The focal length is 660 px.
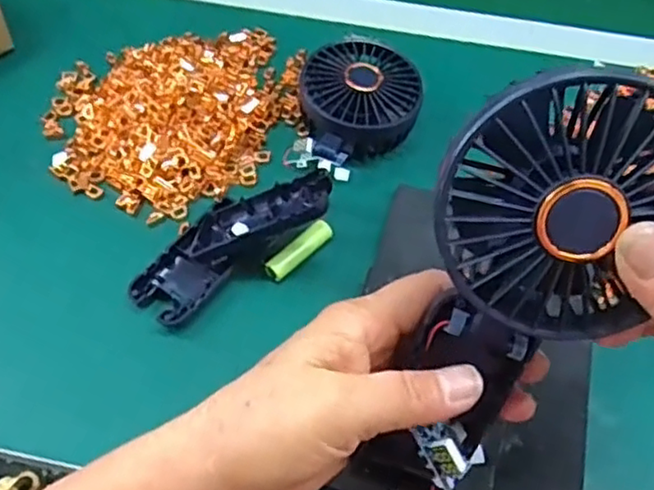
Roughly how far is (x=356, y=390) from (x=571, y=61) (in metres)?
0.422

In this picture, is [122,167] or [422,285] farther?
[122,167]

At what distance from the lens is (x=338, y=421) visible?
219 mm

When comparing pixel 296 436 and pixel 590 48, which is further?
pixel 590 48

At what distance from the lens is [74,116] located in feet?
1.615

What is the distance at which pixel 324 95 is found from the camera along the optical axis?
454 millimetres

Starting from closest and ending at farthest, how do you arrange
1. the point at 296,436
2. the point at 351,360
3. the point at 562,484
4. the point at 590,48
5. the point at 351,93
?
the point at 296,436 < the point at 351,360 < the point at 562,484 < the point at 351,93 < the point at 590,48

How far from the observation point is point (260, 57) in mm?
533

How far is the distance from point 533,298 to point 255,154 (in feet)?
0.975

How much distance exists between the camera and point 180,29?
55.6cm

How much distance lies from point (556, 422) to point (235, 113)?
30.4 centimetres

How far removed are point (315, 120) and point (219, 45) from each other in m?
0.130

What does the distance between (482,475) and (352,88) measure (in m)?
0.266

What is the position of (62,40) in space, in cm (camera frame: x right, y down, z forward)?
(-21.9, -16.9, 54.1)

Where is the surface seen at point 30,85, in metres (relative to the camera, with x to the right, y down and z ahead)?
(-0.232, -0.125, 0.514)

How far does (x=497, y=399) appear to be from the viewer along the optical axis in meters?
0.263

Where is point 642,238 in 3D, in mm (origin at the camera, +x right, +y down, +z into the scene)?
(95, -2, 198)

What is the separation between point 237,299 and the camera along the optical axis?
1.390ft

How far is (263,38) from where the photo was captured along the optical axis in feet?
1.785

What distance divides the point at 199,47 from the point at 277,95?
8.2cm

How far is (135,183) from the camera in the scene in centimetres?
45.4

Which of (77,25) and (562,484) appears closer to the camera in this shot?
(562,484)

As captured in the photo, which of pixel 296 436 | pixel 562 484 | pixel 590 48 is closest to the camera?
pixel 296 436
